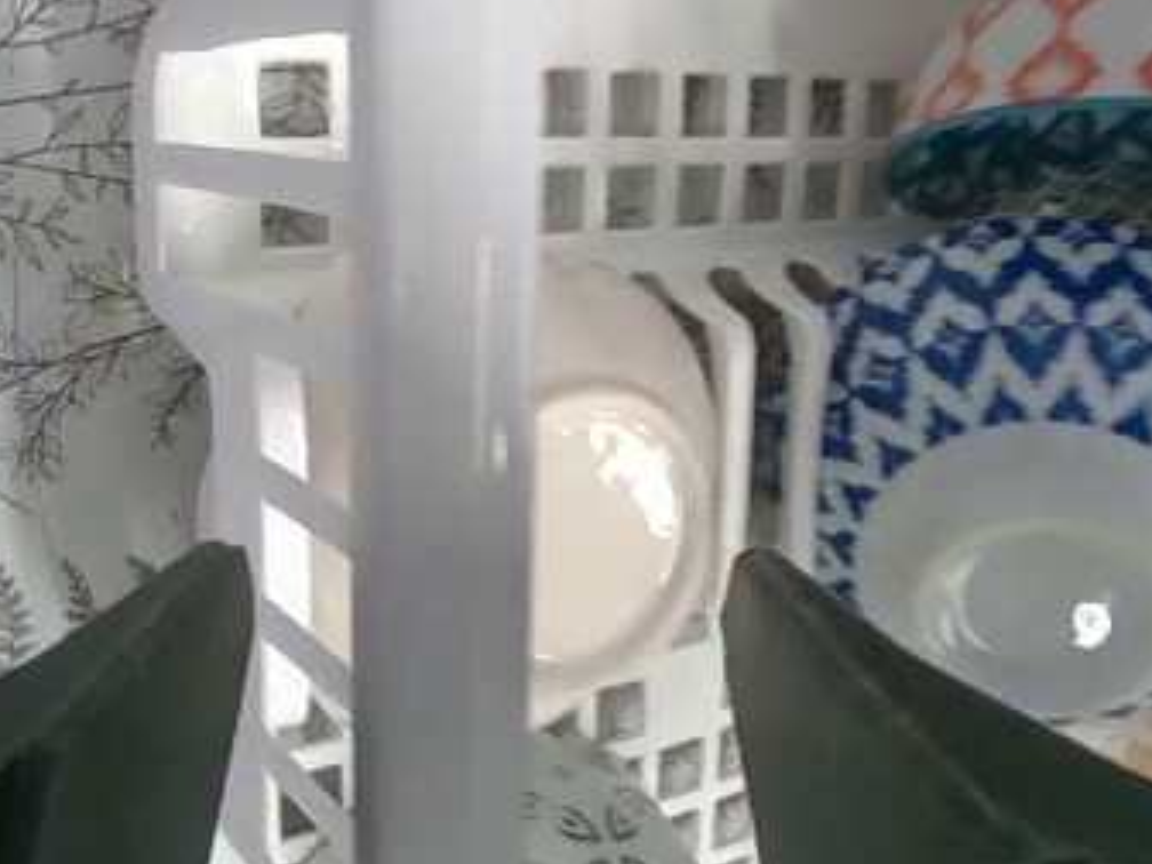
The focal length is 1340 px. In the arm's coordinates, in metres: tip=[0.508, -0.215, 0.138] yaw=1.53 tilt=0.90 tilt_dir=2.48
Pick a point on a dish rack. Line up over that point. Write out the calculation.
Dish rack: pixel (457, 248)
Where the gripper would land: (279, 478)
Error right in the picture ≈ -0.022 m (measured parallel to the ground, though from here the point appears right of the landing spot)
Error up in the picture ≈ 0.037 m
Picture right, in the arm's axes = (cos(yaw), sin(yaw)) = (cos(1.53), sin(1.53)) = (0.041, 0.999)
Picture up, in the arm's axes = (-sin(yaw), cos(yaw)) = (-0.999, 0.041)
Move = error right · picture right + error up · picture up = -0.022 · (0.041, 0.999) + 0.037 · (-0.999, 0.041) = (-0.038, -0.020) m
New position = tip + move = (0.508, -0.215) + (-0.038, -0.020) = (0.470, -0.235) m
Distance to move = √((-0.038)² + (-0.020)²) = 0.043 m
Lined up before moving (within 0.02 m)? 0.043 ≥ 0.02, so no
